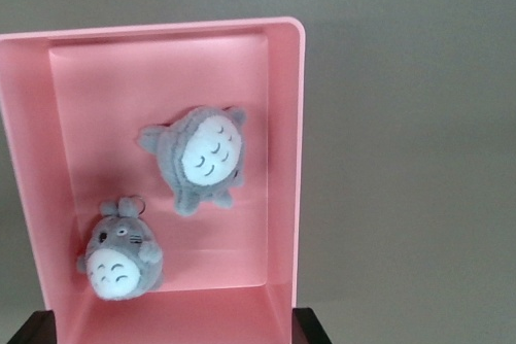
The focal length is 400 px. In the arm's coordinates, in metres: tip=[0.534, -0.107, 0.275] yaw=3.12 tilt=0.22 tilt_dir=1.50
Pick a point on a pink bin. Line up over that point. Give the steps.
Pink bin: at (79, 91)
Where the gripper would land: (187, 162)
Offset right in the picture ≈ -0.112 m
Offset up in the picture ≈ 0.054 m
Picture right, in the arm's axes = (cos(yaw), sin(yaw)) = (cos(3.12), sin(3.12)) = (-1.000, 0.022)
Picture up, in the arm's axes = (-sin(yaw), cos(yaw)) = (-0.022, -1.000)
Move = offset right × picture right + offset up × picture up = -0.112 × (-1.000, 0.022) + 0.054 × (-0.022, -1.000) = (0.111, -0.056) m
Target = tip + move = (0.534, -0.107) + (0.111, -0.056) = (0.645, -0.163) m
Length of the move = √(0.111² + (-0.056)²) = 0.124 m
Lined up before moving (within 0.02 m)? 0.124 ≥ 0.02, so no
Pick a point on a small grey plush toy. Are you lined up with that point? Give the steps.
Small grey plush toy: at (199, 150)
Where the gripper would land: (187, 162)
Offset right in the picture ≈ 0.010 m
Offset up in the picture ≈ 0.009 m
Picture right, in the arm's axes = (cos(yaw), sin(yaw)) = (cos(3.12), sin(3.12)) = (-1.000, 0.022)
Picture up, in the arm's axes = (-sin(yaw), cos(yaw)) = (-0.022, -1.000)
Move = offset right × picture right + offset up × picture up = 0.010 × (-1.000, 0.022) + 0.009 × (-0.022, -1.000) = (-0.010, -0.009) m
Target = tip + move = (0.534, -0.107) + (-0.010, -0.009) = (0.524, -0.116) m
Length of the move = √((-0.010)² + (-0.009)²) = 0.013 m
Lined up (within 0.02 m)? 0.013 < 0.02, so yes
